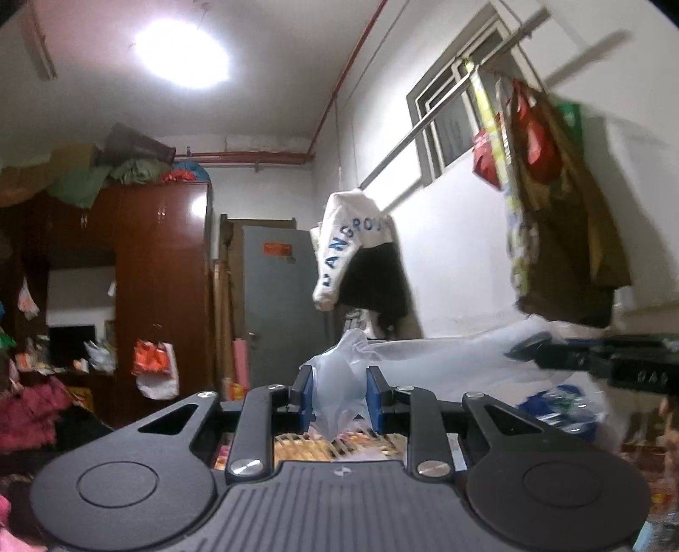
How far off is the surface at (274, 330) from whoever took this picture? 2.78 m.
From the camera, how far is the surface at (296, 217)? Maybe 3.21 m.
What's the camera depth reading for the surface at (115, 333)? Close to 2.07 m.
